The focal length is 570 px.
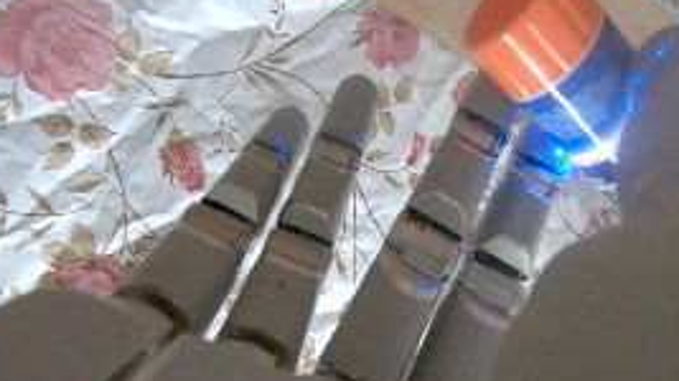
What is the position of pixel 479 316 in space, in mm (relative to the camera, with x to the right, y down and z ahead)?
(30, 25, 117)

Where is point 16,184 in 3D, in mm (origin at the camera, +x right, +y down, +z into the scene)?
(-236, -2, 444)

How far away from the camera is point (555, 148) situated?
0.126m

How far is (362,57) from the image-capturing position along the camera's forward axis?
524 mm

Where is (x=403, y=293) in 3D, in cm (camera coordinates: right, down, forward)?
(1.4, 2.0, 11.6)

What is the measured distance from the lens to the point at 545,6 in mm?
110

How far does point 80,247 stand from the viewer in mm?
465

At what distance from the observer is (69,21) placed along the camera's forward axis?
1.449 feet

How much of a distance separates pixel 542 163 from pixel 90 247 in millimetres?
419

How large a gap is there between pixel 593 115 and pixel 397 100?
1.389 ft

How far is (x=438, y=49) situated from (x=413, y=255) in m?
0.456

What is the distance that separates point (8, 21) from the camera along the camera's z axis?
1.406ft

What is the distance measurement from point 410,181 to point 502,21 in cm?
43.1

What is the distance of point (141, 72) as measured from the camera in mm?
465

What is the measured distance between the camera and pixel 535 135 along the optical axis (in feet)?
0.424

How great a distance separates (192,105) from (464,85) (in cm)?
25.7

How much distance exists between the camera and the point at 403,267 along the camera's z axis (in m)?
0.119

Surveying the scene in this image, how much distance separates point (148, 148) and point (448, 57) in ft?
0.931
